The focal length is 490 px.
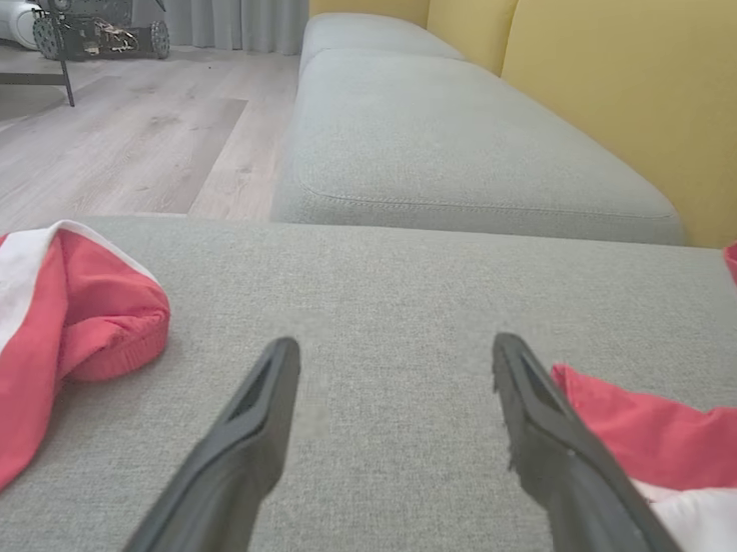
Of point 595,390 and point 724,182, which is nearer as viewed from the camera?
point 595,390

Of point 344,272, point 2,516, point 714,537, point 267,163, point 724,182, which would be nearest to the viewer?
point 714,537

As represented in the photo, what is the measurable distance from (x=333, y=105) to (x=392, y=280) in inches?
23.89

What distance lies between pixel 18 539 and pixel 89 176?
1432 mm

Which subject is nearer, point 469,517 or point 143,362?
point 469,517

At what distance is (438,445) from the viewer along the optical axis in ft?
0.74

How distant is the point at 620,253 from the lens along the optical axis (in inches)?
16.89

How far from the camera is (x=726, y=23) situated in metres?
0.67

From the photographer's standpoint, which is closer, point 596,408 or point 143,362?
point 596,408

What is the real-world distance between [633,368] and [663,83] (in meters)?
0.70

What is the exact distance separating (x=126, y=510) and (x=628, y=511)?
19.5 centimetres

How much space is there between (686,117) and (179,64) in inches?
110.23

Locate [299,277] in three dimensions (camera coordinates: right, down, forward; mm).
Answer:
(-48, 1, 349)

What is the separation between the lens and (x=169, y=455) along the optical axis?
214 millimetres

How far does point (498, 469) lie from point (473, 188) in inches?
18.03

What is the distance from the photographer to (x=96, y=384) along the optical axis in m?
0.25

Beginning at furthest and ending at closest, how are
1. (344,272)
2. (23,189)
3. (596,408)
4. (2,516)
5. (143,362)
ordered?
(23,189) > (344,272) > (143,362) > (596,408) > (2,516)

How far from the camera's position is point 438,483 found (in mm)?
208

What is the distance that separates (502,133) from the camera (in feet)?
2.50

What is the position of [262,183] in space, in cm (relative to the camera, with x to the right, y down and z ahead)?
(-30.9, -27.1, 148.1)

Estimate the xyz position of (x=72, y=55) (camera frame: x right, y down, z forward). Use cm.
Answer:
(-156.6, -117.0, 269.9)

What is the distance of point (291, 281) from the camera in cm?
34.3

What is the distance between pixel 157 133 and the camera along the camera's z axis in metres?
1.78
